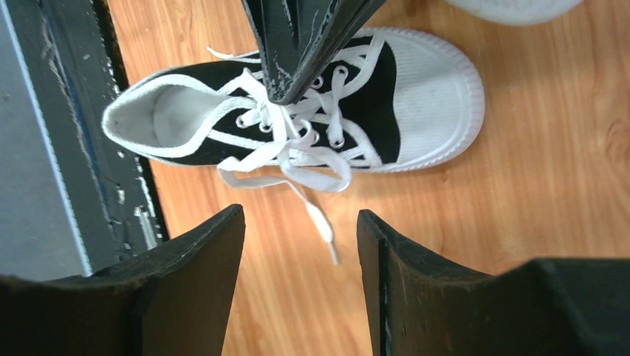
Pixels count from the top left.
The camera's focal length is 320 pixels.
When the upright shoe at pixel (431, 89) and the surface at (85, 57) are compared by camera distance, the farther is the surface at (85, 57).
